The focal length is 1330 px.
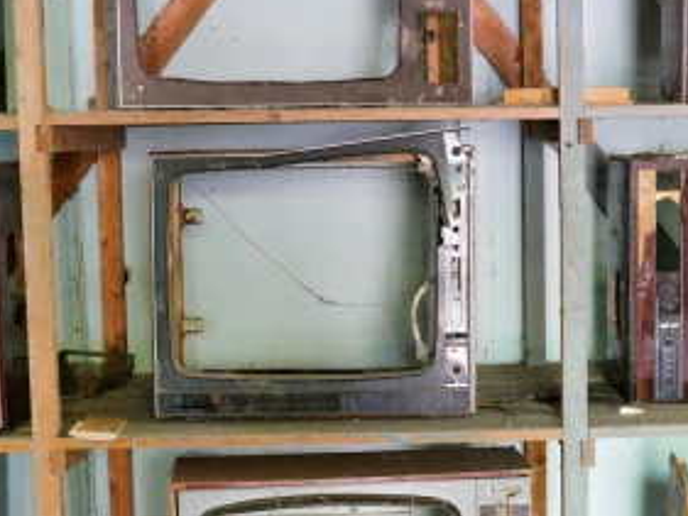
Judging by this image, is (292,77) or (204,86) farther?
(292,77)

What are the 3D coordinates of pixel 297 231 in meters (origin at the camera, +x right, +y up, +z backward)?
(-0.10, 0.06, -2.82)

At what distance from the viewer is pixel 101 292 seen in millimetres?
2877

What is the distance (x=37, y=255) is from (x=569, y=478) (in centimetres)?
99

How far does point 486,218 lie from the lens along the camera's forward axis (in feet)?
9.39

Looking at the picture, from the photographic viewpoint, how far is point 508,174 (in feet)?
9.35

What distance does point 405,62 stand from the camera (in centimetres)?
227

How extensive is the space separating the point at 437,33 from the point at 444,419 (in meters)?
0.80

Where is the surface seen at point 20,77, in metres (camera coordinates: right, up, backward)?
(-0.54, 0.30, -2.25)

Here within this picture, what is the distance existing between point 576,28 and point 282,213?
828 millimetres

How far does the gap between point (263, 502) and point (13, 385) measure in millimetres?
557

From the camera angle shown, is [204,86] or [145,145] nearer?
[204,86]

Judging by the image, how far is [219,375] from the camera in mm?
2368

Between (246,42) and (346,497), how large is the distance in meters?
1.04

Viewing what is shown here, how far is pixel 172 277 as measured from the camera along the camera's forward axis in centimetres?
233

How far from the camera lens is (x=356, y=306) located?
280 cm

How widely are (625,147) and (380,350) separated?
2.28 feet

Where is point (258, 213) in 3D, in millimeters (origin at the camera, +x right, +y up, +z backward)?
(-178, 92, -2809)

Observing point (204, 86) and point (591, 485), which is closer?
point (204, 86)

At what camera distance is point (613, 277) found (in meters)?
2.57

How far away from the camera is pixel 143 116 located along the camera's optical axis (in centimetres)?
225
